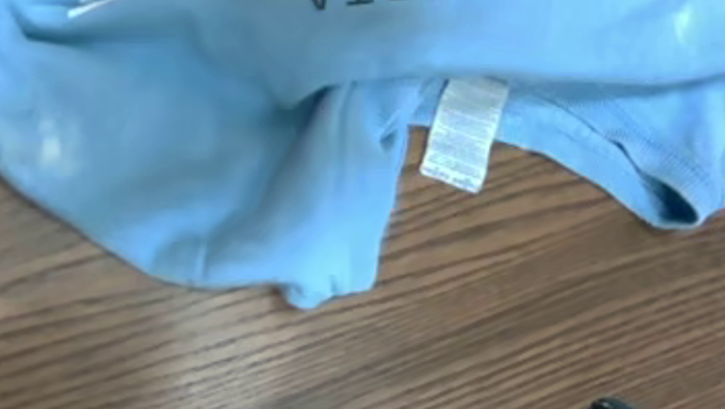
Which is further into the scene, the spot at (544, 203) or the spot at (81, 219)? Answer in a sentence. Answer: Of the two, the spot at (544, 203) and the spot at (81, 219), the farther is the spot at (544, 203).
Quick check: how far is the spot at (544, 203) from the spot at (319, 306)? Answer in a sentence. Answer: The spot at (544, 203) and the spot at (319, 306) sit about 10.6 cm from each other.
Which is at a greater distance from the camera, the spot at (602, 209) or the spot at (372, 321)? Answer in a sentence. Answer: Comparing how far the spot at (602, 209) and the spot at (372, 321) are from the camera, the farther is the spot at (602, 209).
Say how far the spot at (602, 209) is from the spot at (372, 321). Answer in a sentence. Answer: A string stretched from the spot at (602, 209) to the spot at (372, 321) would measure 11.3 cm.
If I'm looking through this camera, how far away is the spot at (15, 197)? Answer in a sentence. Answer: The distance between the camera and the spot at (15, 197) comes out to 22.0 cm.
